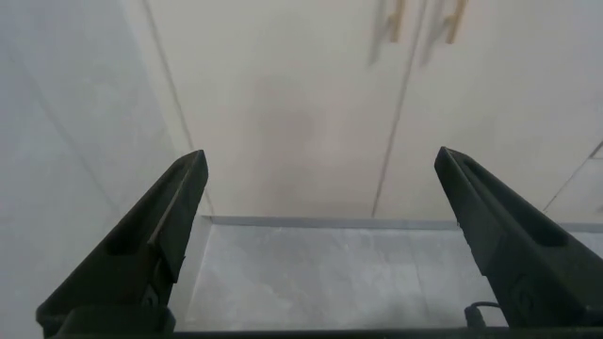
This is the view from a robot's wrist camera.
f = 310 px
Camera-to-double cabinet doors seen at column 282, row 104 range? Answer in a sentence.
From the viewpoint of this photo, the double cabinet doors seen at column 282, row 104 are 55.3 cm away.

Distance of the surface at column 407, row 120 from the lens? Answer in a sentence.
Seen from the camera, the surface at column 407, row 120 lies at a depth of 56.6 cm.

closer one? the surface at column 399, row 173 / the surface at column 447, row 82
Answer in a sentence.
For the surface at column 399, row 173 versus the surface at column 447, row 82, closer to the camera is the surface at column 447, row 82.

The surface at column 479, row 143 is how far from the camera? Answer in a sentence.
The distance between the camera and the surface at column 479, row 143 comes out to 60.3 cm.

how far between the surface at column 488, row 98 and the double cabinet doors seen at column 282, row 104
Reply in plain English.
Straight-line distance, the surface at column 488, row 98 to the double cabinet doors seen at column 282, row 104: 35.9 cm.

The surface at column 488, row 98: more than 93 cm from the lens or not?
Nope.

Distance from camera: which is greater, the surface at column 37, row 57 or the surface at column 275, row 70? Answer in a sentence.
Of the surface at column 37, row 57 and the surface at column 275, row 70, the one with the larger depth is the surface at column 275, row 70.

Compute the norm of the vector from the surface at column 447, row 82 to the surface at column 407, row 120. Answer in a sentence.
distance from the surface at column 447, row 82 to the surface at column 407, row 120 is roughly 9.0 cm

